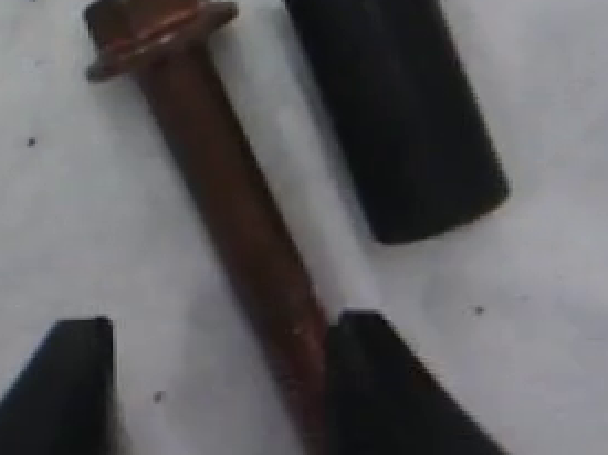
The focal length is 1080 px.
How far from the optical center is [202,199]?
13.3 centimetres

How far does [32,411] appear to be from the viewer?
0.091 meters

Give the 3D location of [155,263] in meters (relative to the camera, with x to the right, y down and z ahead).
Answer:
(-0.020, 0.005, 0.148)

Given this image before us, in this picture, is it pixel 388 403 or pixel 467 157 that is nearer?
pixel 388 403

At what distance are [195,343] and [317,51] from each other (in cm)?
4.5

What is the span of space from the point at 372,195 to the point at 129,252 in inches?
1.38

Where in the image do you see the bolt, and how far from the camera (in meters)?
(197,129), 0.129 meters

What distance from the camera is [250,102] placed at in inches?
5.68

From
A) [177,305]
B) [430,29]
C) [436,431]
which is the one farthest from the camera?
[177,305]

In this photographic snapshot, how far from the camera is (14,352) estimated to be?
0.150 metres

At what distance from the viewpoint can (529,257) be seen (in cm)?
15.1

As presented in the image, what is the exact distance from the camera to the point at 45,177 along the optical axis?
14.5cm

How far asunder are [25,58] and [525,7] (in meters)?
0.067

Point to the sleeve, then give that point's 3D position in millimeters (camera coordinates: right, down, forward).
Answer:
(399,89), at (11, -16, 129)

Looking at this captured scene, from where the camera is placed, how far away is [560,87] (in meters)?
0.147

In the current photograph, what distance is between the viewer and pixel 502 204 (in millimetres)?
149

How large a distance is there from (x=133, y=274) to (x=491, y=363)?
0.163 ft

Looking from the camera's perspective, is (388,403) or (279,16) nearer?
(388,403)

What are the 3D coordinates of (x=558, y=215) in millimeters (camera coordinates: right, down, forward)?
(34, -2, 150)
